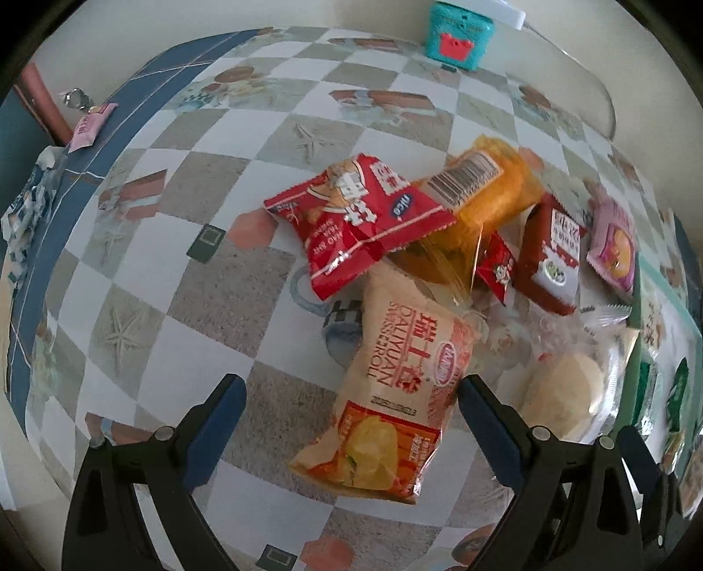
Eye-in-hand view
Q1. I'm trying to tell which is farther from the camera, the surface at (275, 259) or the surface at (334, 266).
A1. The surface at (275, 259)

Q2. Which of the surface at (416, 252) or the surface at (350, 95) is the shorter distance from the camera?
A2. The surface at (416, 252)

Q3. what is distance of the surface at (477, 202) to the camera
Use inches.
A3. About 4.8 inches

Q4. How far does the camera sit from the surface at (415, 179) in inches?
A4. About 6.7 inches

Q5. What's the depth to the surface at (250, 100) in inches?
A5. About 7.6 inches

